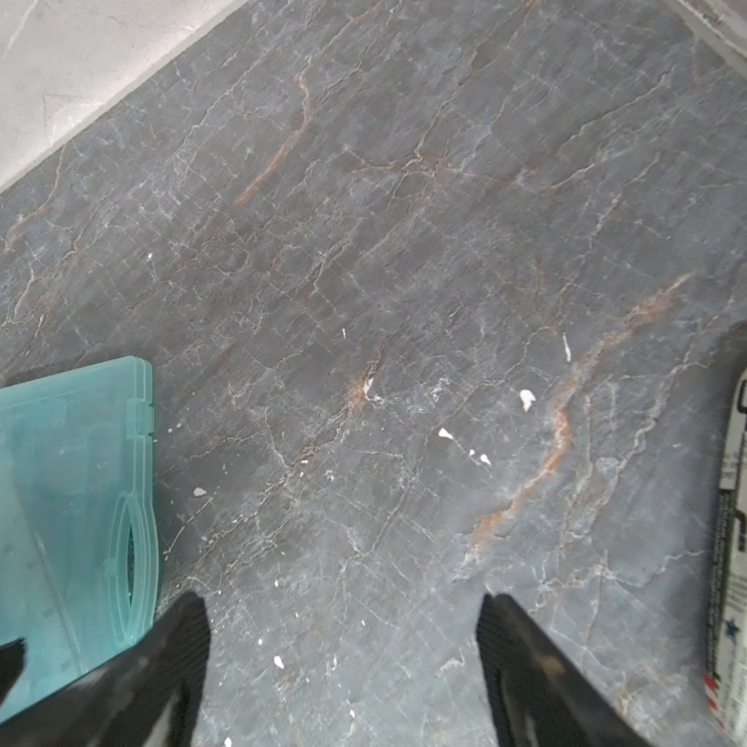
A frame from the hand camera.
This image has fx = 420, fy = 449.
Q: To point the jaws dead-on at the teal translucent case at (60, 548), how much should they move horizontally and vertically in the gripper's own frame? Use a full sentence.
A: The sideways and vertical offset from the gripper's axis to the teal translucent case at (60, 548) is 20.5 cm left and 14.9 cm down.
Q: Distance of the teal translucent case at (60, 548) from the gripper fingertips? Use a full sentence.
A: The gap from the gripper tips to the teal translucent case is around 29.4 cm.
